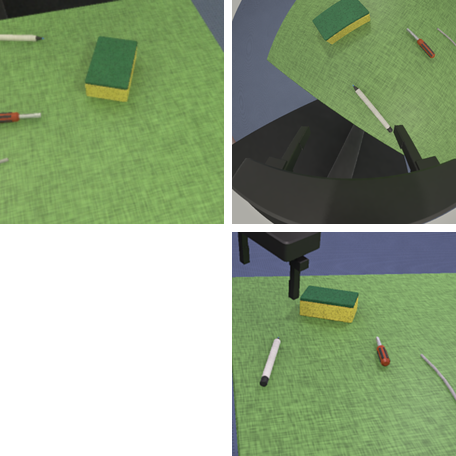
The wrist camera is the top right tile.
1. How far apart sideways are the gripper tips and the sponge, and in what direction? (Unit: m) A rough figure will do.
Left by 0.02 m
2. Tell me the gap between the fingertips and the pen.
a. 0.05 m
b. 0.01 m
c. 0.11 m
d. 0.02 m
c
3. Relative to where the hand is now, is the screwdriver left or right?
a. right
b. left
a
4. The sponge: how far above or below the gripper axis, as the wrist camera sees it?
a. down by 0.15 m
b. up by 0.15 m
b
